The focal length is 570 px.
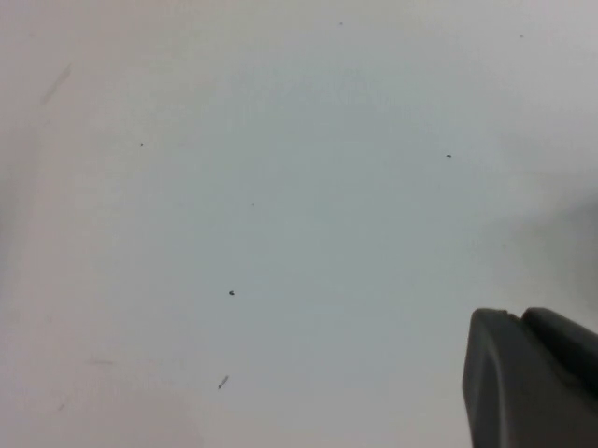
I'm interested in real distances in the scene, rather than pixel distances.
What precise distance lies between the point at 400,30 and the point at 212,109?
0.168 m

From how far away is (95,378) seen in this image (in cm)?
29.1

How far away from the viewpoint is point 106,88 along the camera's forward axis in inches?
17.88

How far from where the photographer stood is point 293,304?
306 mm

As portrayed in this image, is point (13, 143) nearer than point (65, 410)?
No

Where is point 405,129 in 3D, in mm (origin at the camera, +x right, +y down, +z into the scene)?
(72, -69, 390)

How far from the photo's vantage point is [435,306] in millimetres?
293

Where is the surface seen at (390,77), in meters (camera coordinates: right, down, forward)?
(0.067, -0.115, 0.429)

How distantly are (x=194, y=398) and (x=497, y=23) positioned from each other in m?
0.363

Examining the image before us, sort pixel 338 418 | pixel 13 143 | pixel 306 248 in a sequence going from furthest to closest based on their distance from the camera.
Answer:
pixel 13 143
pixel 306 248
pixel 338 418

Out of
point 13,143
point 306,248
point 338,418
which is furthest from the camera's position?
point 13,143

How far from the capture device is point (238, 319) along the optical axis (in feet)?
0.999

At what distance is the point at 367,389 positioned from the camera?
26.7cm

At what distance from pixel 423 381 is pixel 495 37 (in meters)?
0.294

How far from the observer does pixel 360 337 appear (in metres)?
0.288

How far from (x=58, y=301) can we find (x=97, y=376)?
6.1cm

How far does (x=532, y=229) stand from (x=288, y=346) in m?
0.149

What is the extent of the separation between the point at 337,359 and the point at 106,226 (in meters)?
0.177

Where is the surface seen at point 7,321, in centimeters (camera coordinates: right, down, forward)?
(-16.5, 5.2, 32.3)

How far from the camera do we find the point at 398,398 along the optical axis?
0.857ft

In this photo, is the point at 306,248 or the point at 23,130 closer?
the point at 306,248

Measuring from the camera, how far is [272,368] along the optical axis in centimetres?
28.2

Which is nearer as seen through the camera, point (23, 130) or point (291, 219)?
point (291, 219)
